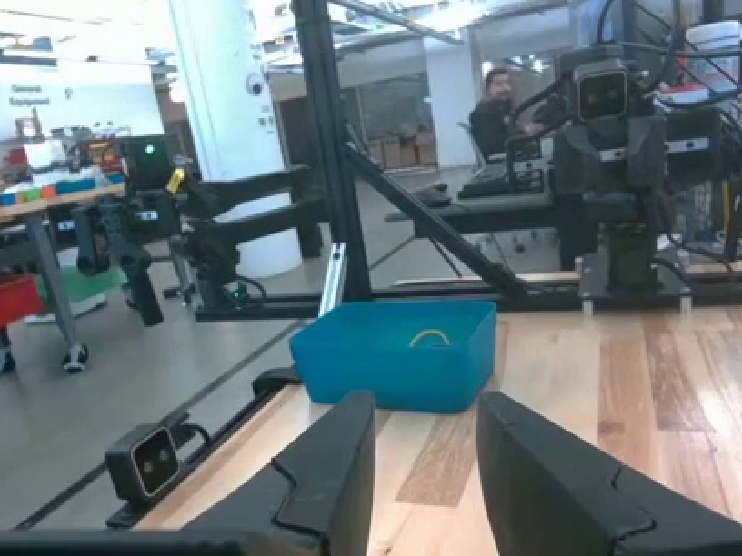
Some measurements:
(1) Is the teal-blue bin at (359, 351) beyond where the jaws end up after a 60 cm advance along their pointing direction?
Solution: no
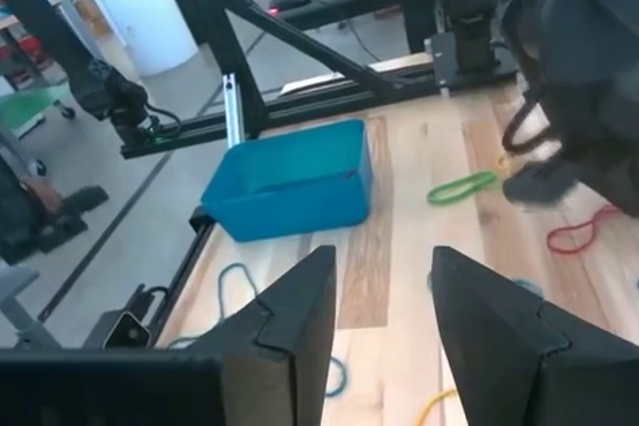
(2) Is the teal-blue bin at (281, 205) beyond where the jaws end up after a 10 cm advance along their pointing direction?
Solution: yes
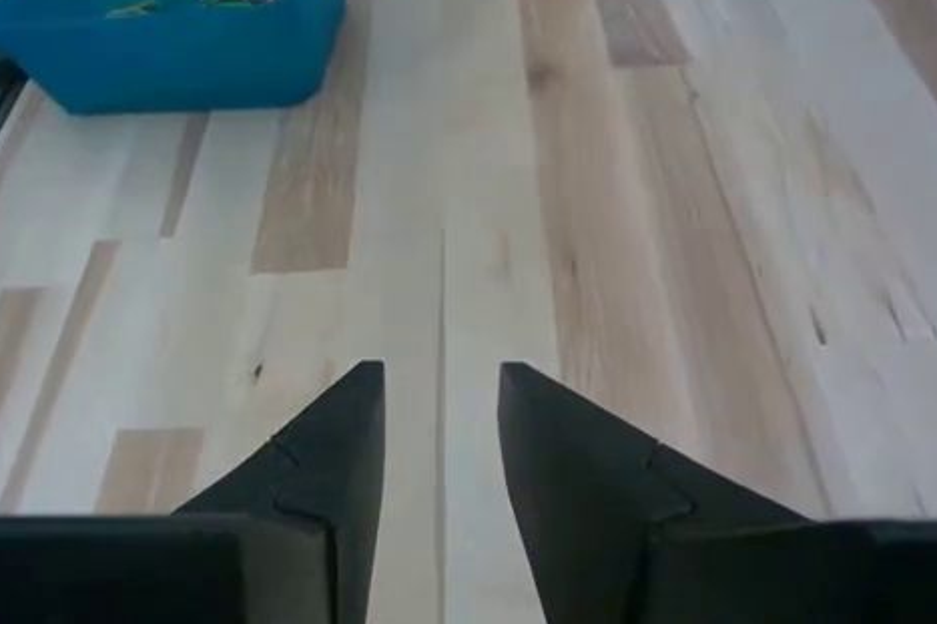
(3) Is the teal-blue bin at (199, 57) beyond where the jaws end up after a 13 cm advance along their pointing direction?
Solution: yes
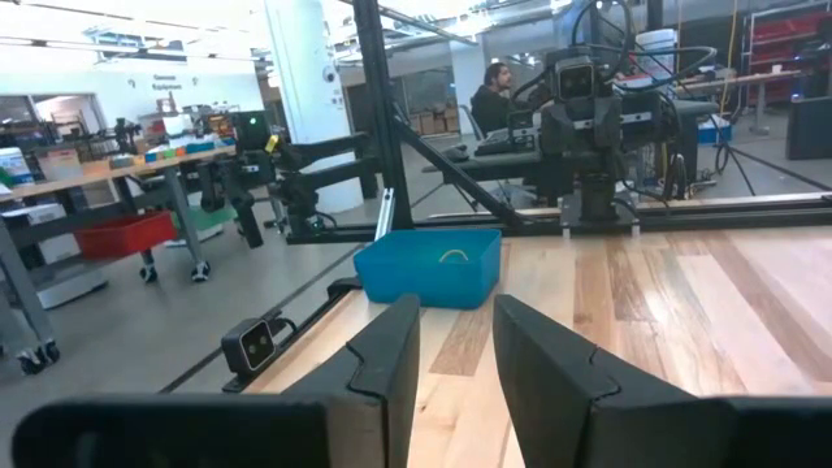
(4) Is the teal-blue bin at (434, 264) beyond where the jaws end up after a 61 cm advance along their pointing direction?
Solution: no
